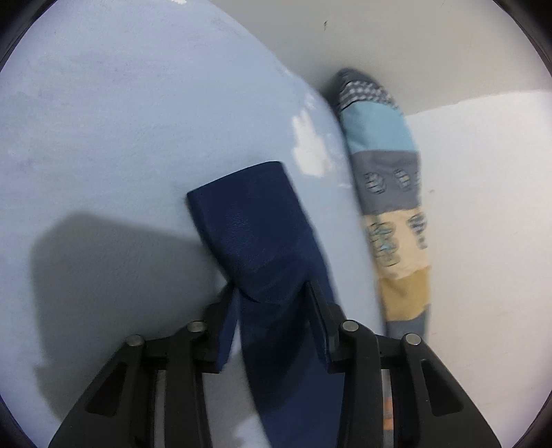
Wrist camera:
[INFO] the spot at column 145, row 165 depth value: 76 mm
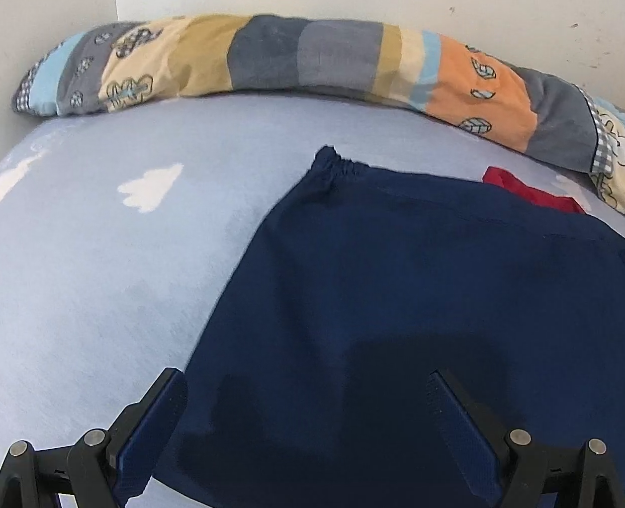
[INFO] the spot at column 406, row 115 depth value: 429 mm
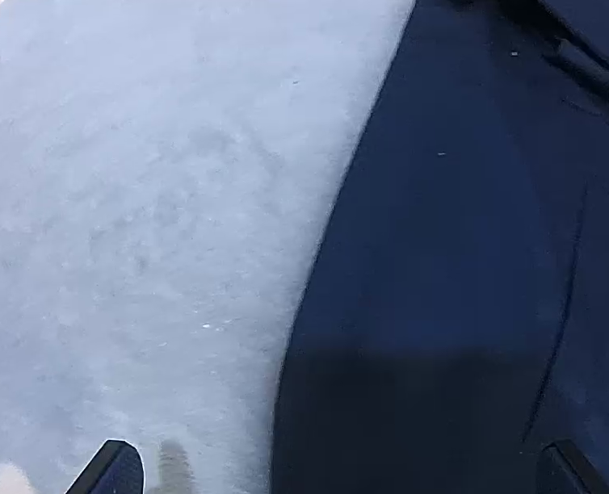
[INFO] the spot at column 276, row 182 depth value: 188 mm
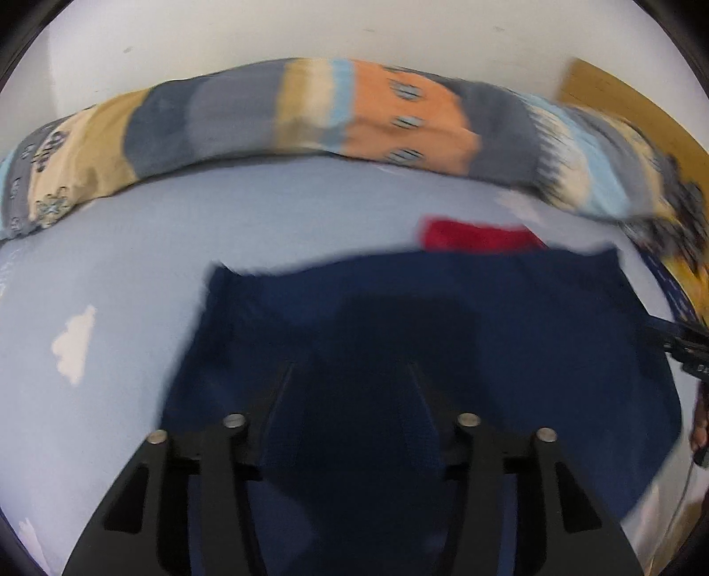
[INFO] the spot at column 447, row 293 depth value: 208 mm
